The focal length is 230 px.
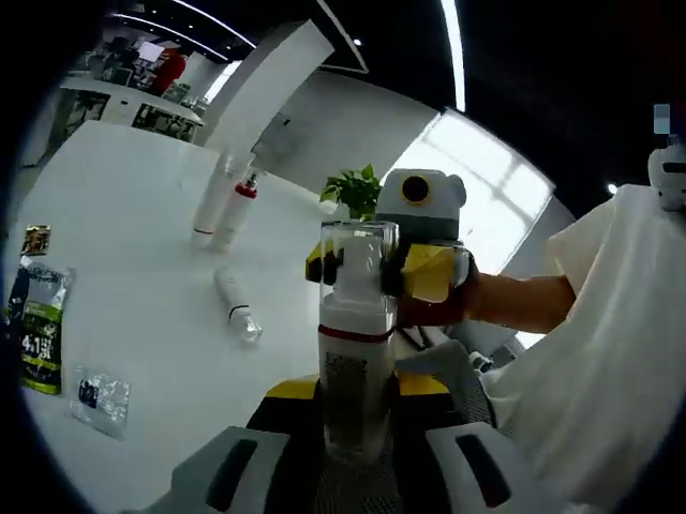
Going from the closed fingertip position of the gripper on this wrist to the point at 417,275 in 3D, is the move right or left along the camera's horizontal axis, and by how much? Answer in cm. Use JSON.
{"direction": "right", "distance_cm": 2.4}

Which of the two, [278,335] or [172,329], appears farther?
[278,335]

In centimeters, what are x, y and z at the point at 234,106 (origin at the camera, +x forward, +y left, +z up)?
(183.0, 138.6, 191.1)

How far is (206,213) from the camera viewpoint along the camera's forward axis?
1.005 feet

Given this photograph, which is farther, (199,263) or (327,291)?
(199,263)

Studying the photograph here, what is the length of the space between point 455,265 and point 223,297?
0.290 meters

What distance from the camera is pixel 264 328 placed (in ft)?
1.004

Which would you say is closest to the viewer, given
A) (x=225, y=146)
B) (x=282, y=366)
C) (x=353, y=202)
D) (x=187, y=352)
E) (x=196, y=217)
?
(x=187, y=352)

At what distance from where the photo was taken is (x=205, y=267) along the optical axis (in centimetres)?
31.2

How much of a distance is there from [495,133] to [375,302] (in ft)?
10.584

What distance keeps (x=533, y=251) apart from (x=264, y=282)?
2.781m

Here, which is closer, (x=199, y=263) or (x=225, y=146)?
(x=199, y=263)

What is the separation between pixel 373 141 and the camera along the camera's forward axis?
8.503 ft

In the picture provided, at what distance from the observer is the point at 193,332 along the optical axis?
0.698 ft

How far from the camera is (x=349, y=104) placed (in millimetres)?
2640

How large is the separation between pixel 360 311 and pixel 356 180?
4.006 ft

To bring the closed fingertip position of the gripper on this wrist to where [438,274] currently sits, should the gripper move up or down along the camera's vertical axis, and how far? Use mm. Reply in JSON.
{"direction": "up", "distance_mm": 49}

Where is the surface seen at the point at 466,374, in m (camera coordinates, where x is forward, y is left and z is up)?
(0.226, -0.134, -0.122)

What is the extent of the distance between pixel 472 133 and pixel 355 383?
3.153m

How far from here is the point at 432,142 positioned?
2.384 meters

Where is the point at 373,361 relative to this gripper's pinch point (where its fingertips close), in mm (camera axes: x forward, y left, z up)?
(-40, -10, 15)

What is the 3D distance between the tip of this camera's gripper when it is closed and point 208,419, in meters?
0.165

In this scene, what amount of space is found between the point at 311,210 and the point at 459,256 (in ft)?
3.577

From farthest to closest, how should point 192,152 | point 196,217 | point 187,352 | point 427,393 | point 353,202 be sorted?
point 353,202
point 192,152
point 196,217
point 187,352
point 427,393

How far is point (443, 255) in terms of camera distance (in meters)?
0.092

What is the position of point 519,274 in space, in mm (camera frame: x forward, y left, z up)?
(2092, -1892, -38)

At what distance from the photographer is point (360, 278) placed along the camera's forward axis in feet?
0.275
